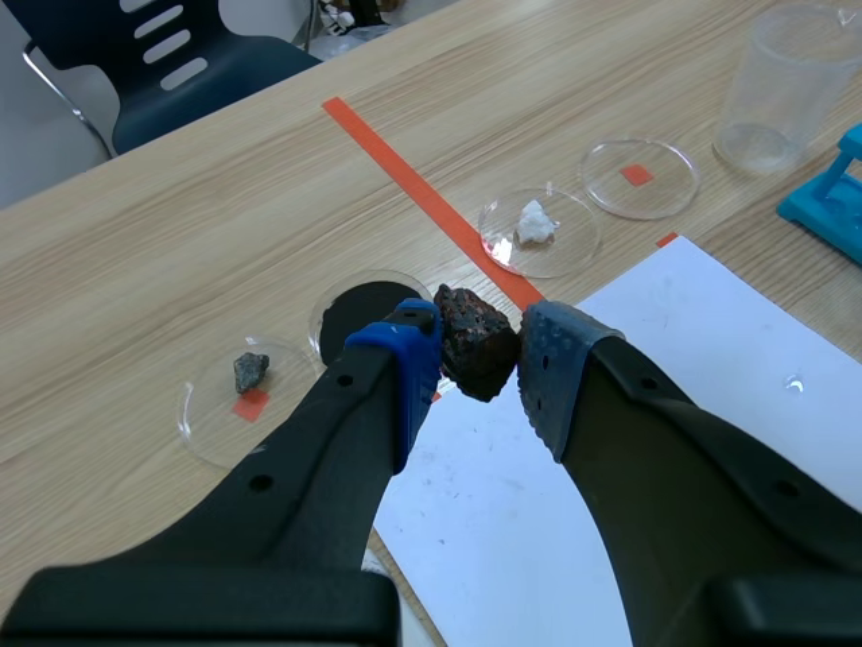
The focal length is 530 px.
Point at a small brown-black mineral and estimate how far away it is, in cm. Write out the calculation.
Pixel: (480, 340)
Edge pixels: (444, 374), (493, 307)
Size in pixels = √((493 − 444)² + (374 − 307)²) = 83 px
Real size ≈ 2.4 cm
Distance from the camera = focal length × real size / size in pixels = 530 × 2.4 / 83 = 15.3 cm
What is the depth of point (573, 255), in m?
0.393
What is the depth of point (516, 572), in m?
0.281
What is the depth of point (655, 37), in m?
0.531
